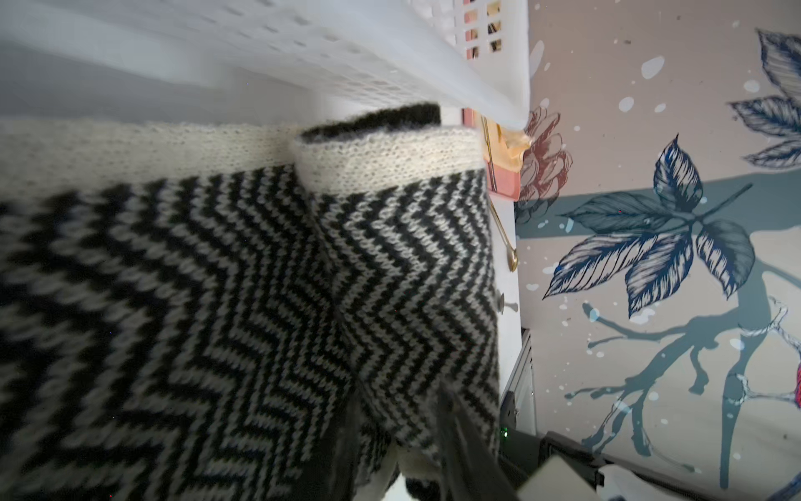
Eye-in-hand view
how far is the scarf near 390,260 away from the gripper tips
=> 46 millimeters
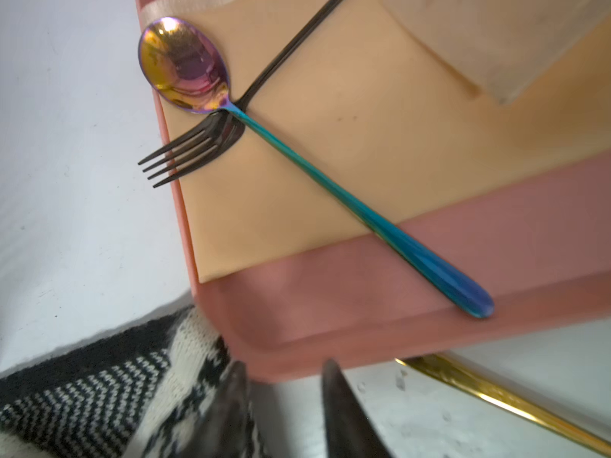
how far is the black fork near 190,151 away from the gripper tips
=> 116 millimeters
